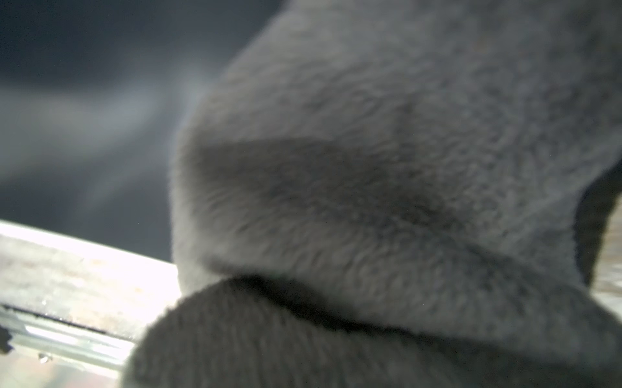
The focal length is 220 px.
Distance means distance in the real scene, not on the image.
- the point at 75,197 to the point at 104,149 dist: 3.3 cm
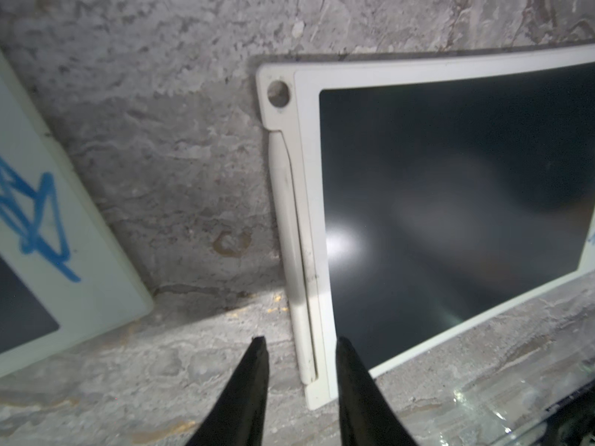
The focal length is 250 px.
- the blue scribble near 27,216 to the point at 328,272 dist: 10.8 cm
